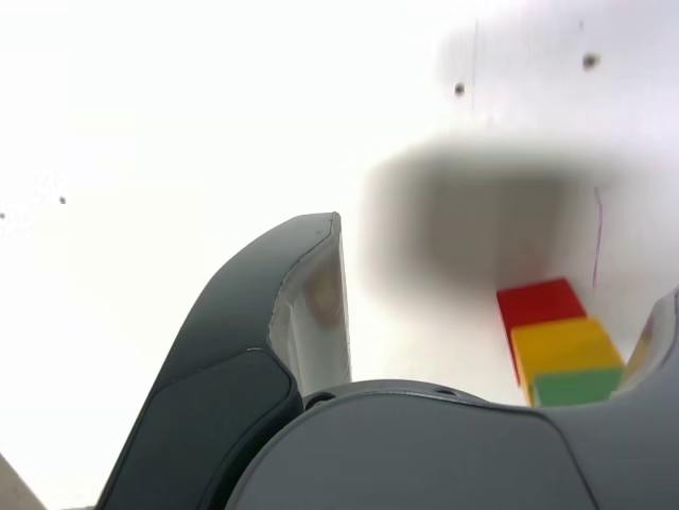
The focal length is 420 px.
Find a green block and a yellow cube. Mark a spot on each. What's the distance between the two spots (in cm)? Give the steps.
Green block: at (559, 388), depth ≈ 18.1 cm
Yellow cube: at (574, 344), depth ≈ 19.7 cm
Gap in the image plane ≈ 2.2 cm
Depth gap = 19.7 - 18.1 = 1.6 cm
Distance = √(gap in the image plane² + depth gap²) = √(2.2² + 1.6²) = 2.7 cm
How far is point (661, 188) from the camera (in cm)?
20.5
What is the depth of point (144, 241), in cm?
28.1
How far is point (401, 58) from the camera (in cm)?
20.1
